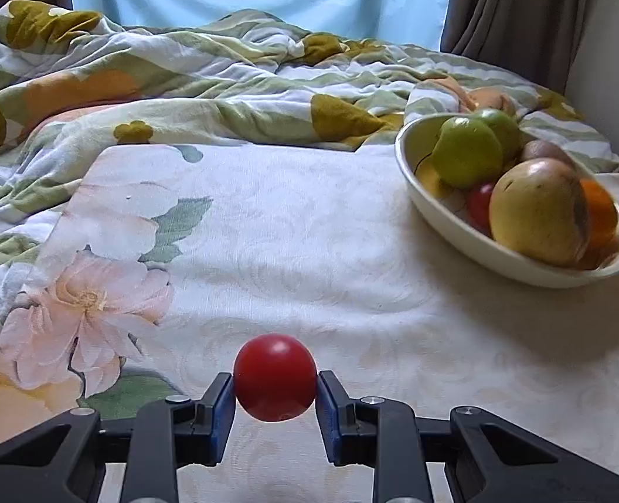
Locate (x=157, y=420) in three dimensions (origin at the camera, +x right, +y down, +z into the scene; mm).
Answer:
(-33, 37, 87)

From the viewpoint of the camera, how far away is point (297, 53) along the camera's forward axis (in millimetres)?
993

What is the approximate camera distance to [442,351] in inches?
8.39

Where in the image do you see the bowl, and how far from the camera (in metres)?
(465,240), 0.241 metres

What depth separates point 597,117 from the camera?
3.515ft

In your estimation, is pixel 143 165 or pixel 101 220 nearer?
pixel 101 220

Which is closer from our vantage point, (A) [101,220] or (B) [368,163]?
(A) [101,220]

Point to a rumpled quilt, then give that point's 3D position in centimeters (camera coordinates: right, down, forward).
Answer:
(42, 127), at (-46.7, -23.1, 65.2)

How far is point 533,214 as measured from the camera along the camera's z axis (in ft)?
0.718

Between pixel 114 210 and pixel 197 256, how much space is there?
0.077 meters

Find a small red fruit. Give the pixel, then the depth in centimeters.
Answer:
(275,376), 13.1 centimeters

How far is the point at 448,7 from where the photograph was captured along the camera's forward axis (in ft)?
4.056

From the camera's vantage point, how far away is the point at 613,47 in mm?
943

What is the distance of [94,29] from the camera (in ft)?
2.514

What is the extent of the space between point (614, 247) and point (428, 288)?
0.504 feet

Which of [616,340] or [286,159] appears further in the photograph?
[286,159]

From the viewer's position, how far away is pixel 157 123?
644mm

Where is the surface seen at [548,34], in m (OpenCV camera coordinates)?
(0.806, -0.732, 1.172)

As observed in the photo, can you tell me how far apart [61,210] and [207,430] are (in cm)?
56.7

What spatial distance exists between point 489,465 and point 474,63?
4.319ft
